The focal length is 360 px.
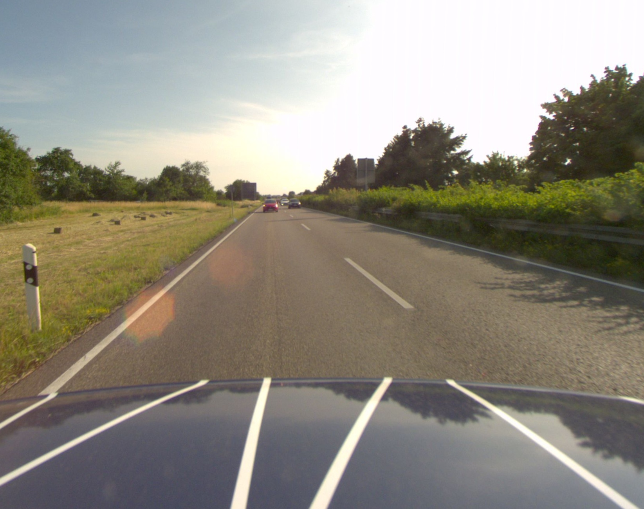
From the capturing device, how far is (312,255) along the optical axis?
1031cm

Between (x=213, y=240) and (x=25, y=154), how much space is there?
848 inches

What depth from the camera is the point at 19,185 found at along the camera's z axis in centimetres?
2326

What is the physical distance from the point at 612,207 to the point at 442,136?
195ft

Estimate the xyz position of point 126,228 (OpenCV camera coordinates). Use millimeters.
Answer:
(-13476, -1692, 22695)

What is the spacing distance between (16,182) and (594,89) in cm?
4473

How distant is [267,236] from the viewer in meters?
15.0

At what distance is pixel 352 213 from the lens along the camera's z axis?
26.2 meters

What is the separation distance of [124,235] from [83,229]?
20.1ft

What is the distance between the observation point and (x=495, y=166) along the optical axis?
43.2m

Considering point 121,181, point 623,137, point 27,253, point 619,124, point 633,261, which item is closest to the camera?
point 633,261

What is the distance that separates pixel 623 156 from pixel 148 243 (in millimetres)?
32612

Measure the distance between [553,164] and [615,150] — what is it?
530 centimetres

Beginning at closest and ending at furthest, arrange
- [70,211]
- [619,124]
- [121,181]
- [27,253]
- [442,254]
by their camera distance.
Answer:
[442,254] < [27,253] < [619,124] < [70,211] < [121,181]

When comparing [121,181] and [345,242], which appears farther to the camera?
[121,181]

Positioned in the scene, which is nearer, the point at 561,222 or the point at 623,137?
the point at 561,222

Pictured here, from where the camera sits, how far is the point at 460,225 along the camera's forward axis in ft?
41.9

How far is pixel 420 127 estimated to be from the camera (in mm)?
71374

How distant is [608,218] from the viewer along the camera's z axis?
801 cm

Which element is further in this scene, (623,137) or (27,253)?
(623,137)

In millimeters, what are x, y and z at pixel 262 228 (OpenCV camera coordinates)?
(-3326, -1402, 18923)

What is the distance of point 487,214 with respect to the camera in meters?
11.6

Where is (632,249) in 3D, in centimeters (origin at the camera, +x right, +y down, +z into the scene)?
(556, -17, 756)
